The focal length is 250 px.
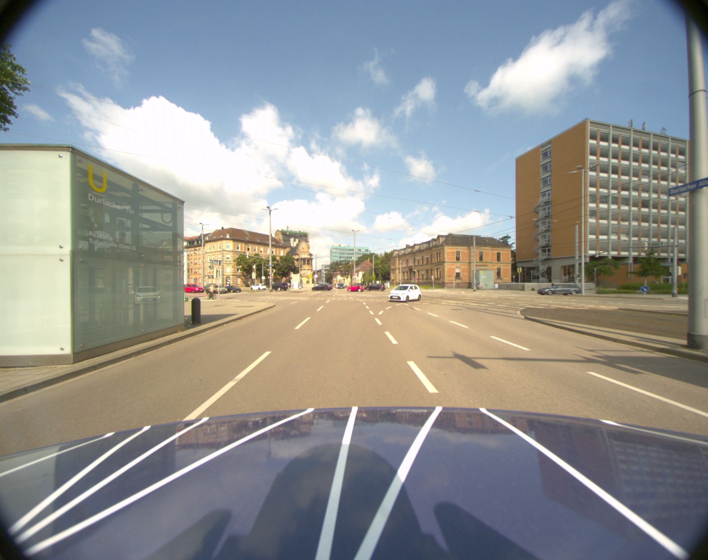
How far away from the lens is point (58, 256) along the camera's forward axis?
4523 millimetres

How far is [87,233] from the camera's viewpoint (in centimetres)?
504

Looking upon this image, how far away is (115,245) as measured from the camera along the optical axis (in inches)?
222

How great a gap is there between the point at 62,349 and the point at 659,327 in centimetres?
1782

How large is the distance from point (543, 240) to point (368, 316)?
241 ft

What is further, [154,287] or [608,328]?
[608,328]

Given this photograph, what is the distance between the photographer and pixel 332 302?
70.3ft

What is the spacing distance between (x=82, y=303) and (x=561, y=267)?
79769mm

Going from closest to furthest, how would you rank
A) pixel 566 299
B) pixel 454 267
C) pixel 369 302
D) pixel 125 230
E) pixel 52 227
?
pixel 52 227 < pixel 125 230 < pixel 369 302 < pixel 566 299 < pixel 454 267

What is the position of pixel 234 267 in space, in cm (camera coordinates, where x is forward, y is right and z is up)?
(7830, -3809, 494)

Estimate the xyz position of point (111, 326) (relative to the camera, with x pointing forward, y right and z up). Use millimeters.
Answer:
(5561, -5455, -980)

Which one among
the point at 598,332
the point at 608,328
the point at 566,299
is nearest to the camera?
the point at 598,332

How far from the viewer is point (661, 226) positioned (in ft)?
198

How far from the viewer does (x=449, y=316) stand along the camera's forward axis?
12451 mm

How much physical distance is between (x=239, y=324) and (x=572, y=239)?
74694 millimetres

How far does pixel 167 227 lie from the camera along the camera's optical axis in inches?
292

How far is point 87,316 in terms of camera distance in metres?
5.03

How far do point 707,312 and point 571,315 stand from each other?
707cm

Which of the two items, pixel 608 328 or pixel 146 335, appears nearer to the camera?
pixel 146 335

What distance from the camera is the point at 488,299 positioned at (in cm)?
2170

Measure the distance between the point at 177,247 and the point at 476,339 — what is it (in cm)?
966

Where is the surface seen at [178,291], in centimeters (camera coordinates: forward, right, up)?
(791, -561, -28)

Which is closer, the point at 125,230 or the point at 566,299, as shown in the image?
the point at 125,230
